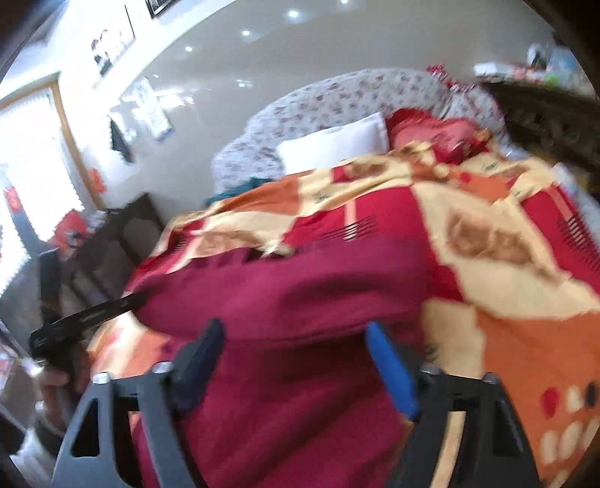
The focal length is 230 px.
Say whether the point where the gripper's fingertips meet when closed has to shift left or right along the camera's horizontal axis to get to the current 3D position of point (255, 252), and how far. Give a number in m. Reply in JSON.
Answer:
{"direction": "left", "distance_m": 0.066}

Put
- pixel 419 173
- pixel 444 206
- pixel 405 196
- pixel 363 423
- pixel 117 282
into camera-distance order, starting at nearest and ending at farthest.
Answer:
pixel 363 423
pixel 444 206
pixel 405 196
pixel 419 173
pixel 117 282

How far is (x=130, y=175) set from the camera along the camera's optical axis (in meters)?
1.505

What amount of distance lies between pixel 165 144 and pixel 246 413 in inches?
66.59

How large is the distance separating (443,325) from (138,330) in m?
0.501

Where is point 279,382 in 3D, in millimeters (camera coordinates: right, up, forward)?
(-16, -122, 204)

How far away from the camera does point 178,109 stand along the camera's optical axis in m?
1.104

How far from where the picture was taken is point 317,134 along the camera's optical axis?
766 mm

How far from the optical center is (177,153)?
1.311m

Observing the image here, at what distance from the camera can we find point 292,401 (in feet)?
0.603

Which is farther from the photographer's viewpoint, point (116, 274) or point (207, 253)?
point (116, 274)

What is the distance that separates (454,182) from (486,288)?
1.130 feet

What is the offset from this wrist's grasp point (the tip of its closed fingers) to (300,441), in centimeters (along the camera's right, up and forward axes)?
(0.3, -12.1, 2.4)

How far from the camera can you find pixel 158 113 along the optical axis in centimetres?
113.6

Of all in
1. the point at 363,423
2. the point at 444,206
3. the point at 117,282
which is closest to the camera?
the point at 363,423

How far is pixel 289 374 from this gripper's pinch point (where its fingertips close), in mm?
106

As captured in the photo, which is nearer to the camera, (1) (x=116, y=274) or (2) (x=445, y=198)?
(2) (x=445, y=198)

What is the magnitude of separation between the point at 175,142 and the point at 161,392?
1652mm

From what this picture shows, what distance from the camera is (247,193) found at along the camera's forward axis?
575 millimetres

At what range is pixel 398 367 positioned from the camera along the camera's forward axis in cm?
7.7

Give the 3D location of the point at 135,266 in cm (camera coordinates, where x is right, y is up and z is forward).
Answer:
(-178.3, -8.3, 211.2)

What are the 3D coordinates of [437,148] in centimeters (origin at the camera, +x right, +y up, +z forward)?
(44.3, 34.7, 55.9)

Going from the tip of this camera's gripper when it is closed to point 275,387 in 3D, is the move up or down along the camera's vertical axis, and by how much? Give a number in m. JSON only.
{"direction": "down", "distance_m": 0.091}

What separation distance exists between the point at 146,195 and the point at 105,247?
57.3cm

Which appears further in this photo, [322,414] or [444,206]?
[444,206]

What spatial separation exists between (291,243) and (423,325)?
0.869ft

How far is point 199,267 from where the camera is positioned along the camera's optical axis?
36.6cm
